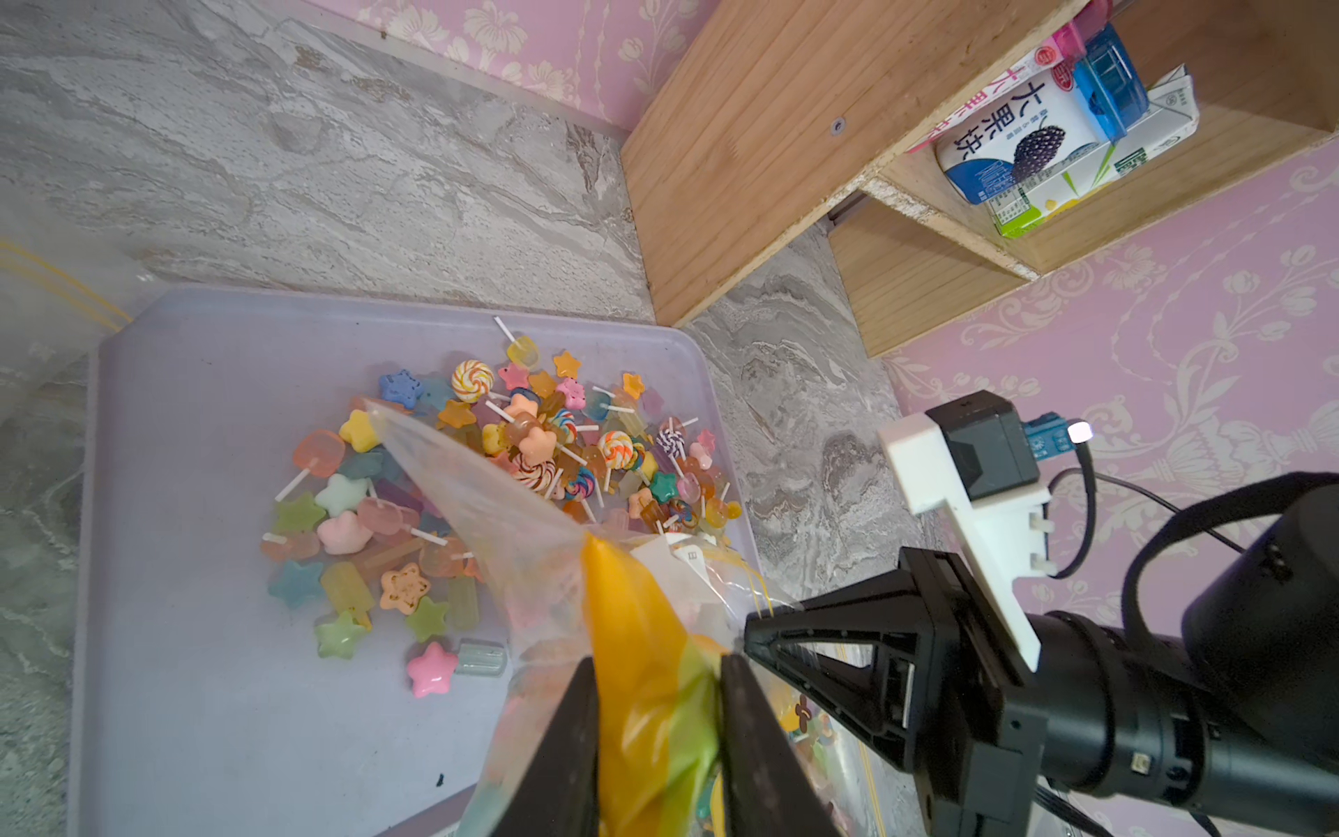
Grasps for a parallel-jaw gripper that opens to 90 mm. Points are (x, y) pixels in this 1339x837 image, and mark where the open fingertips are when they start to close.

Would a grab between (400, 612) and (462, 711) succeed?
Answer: No

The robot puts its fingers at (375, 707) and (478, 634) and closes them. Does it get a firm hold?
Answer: Yes

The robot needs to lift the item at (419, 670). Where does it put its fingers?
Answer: [[365, 693], [490, 650]]

